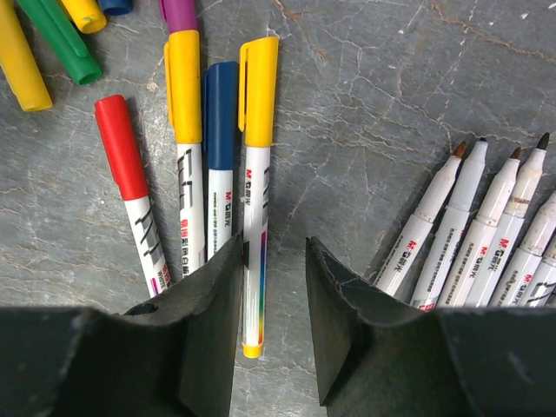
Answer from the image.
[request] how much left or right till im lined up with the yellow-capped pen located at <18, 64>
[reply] left: 4 inches
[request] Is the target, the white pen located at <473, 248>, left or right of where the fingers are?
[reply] right
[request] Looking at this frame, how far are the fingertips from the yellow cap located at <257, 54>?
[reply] approx. 3 inches
